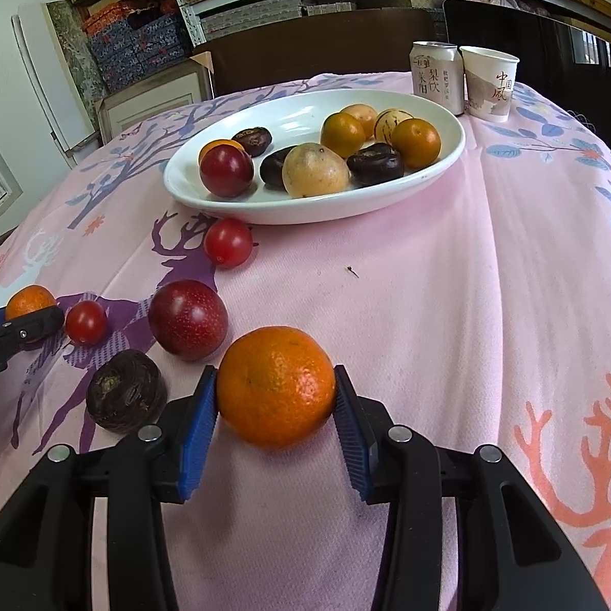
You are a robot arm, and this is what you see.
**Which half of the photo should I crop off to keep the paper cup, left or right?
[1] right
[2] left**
2

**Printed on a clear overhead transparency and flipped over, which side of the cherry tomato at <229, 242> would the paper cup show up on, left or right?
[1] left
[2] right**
1

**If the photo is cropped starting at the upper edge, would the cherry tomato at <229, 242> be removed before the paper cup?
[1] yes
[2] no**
2

